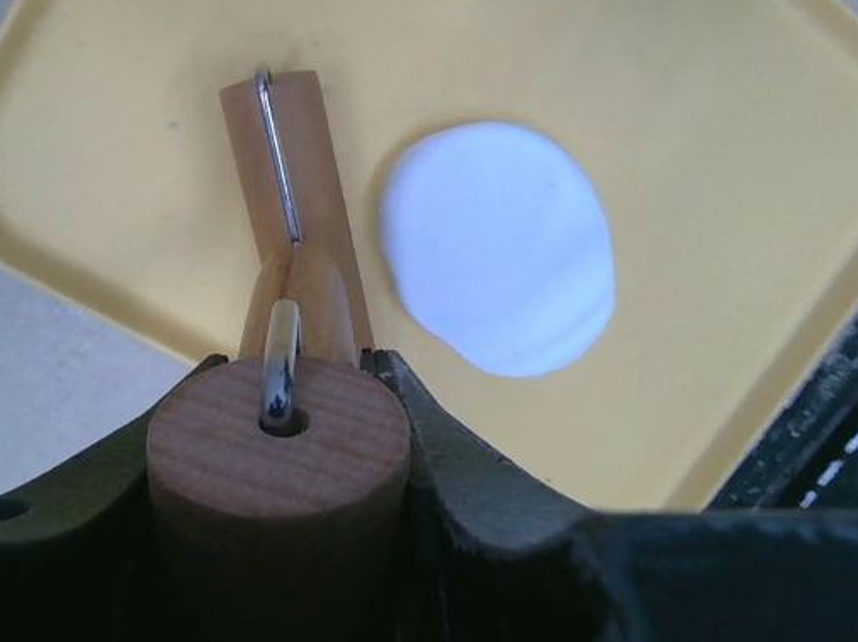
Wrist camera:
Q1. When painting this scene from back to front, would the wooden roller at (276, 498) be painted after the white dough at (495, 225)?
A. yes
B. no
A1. A

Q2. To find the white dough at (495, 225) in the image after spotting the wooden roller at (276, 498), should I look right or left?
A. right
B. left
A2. A

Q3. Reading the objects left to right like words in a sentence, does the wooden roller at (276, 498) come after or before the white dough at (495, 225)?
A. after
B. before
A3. B

